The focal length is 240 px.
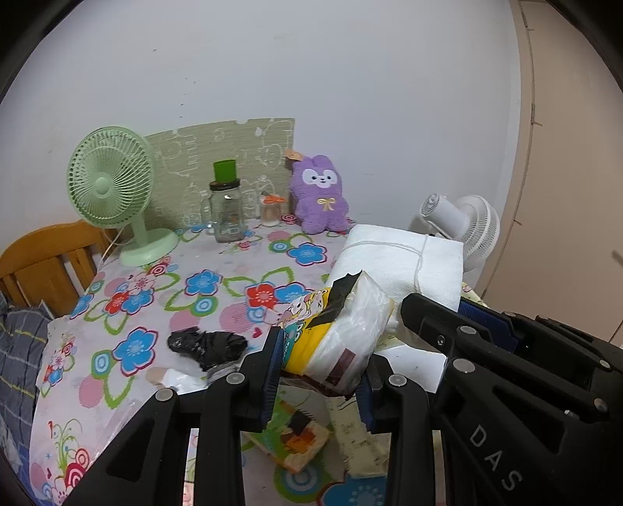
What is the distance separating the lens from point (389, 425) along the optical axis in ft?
0.20

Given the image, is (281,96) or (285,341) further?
(281,96)

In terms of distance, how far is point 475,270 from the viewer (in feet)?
3.60

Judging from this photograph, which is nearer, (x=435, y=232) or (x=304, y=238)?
(x=304, y=238)

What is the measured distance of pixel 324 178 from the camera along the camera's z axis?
57.0 cm

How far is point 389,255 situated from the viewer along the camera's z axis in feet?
0.44

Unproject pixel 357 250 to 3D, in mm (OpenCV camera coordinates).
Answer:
(27, -14, 149)

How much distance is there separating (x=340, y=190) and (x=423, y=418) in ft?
1.96

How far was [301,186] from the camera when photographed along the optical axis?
56.6cm

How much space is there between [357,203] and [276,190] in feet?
0.86

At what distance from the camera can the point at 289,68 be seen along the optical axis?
454mm

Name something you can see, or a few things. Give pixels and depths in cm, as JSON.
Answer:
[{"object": "small picture book", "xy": [296, 440], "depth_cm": 17.9}, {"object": "tissue pack", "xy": [343, 331], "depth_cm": 8.3}, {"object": "crumpled black bag", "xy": [206, 346], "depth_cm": 26.1}]

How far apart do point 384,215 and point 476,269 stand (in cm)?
73.0

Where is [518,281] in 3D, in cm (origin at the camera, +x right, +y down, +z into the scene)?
(99.9, 4.9, 85.5)

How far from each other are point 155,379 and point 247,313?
0.561 ft

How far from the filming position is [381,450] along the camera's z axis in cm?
11.5

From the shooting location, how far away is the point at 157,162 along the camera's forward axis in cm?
49.1
